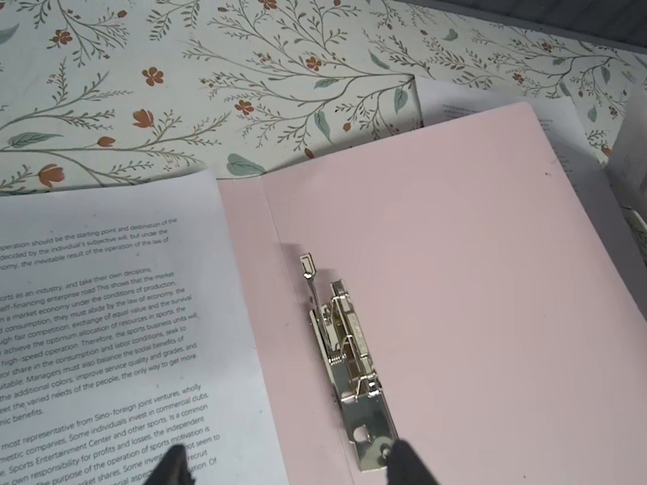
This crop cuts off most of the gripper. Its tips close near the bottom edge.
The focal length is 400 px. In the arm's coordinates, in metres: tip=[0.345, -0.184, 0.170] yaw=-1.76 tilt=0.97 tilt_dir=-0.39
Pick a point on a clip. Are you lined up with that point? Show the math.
Clip: at (347, 360)
Going straight down, the gripper lands at: (207, 462)
Error right in the picture ~ 0.082 m
Error up in the picture ~ 0.053 m
Picture right, in the arm's axes = (cos(yaw), sin(yaw)) = (cos(-1.76), sin(-1.76)) = (-0.188, -0.982)
Picture up, in the arm's axes = (-sin(yaw), cos(yaw)) = (0.982, -0.188)
Move = error right * picture right + error up * picture up = 0.082 * (-0.188, -0.982) + 0.053 * (0.982, -0.188) = (0.037, -0.090) m
New position = tip + move = (0.345, -0.184) + (0.037, -0.090) = (0.382, -0.274) m
Length of the move = sqrt(0.037**2 + (-0.090)**2) = 0.097 m
Lined up (within 0.02 m)? 0.097 >= 0.02, so no
